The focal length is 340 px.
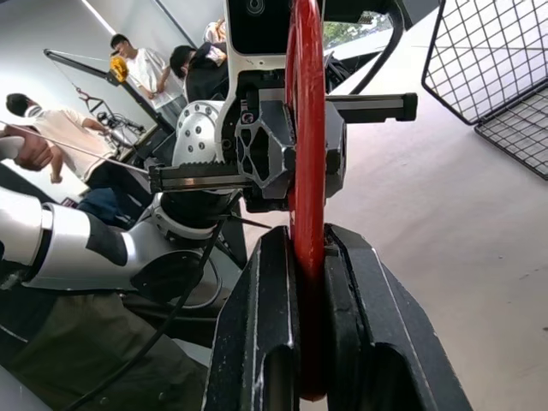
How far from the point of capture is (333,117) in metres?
0.09

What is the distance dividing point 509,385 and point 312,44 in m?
0.19

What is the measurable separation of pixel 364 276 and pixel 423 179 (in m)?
0.28

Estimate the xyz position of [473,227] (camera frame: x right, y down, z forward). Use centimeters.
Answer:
(14.8, 1.6, 24.5)

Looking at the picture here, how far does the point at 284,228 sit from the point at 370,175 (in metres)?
0.31

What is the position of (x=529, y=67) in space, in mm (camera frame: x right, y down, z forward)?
(250, -135, 324)

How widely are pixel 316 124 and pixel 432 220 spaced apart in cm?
23.9

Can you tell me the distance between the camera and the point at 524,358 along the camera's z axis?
6.73 inches

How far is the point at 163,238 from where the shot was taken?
306 mm

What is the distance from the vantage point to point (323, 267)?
72mm

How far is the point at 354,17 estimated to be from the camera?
0.16m

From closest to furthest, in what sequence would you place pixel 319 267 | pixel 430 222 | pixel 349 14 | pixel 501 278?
1. pixel 319 267
2. pixel 349 14
3. pixel 501 278
4. pixel 430 222

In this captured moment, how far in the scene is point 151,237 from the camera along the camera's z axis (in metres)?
0.30

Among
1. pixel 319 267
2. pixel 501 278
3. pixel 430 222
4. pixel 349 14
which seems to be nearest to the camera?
pixel 319 267

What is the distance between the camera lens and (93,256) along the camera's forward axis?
0.27m

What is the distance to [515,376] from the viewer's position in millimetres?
168

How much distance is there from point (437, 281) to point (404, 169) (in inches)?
5.67

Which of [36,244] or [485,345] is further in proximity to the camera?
[36,244]

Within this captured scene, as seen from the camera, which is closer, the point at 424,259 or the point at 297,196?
the point at 297,196

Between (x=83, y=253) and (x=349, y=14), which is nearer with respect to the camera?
(x=349, y=14)

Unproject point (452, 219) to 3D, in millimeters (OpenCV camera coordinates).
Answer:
(142, 11, 263)

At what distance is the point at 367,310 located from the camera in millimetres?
61
